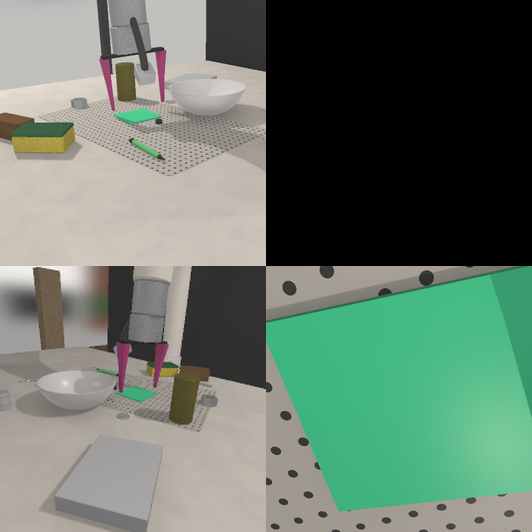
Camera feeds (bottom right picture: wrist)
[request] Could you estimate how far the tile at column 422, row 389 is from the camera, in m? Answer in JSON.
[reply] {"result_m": 0.093}
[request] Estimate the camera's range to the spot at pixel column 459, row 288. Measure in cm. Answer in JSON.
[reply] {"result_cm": 7.9}
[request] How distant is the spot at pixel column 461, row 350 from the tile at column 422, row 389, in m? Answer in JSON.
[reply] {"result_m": 0.016}
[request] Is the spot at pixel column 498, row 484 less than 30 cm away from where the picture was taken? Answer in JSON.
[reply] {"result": true}
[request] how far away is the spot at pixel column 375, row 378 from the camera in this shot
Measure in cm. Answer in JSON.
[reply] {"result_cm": 9.2}
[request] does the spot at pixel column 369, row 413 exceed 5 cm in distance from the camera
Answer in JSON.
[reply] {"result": true}
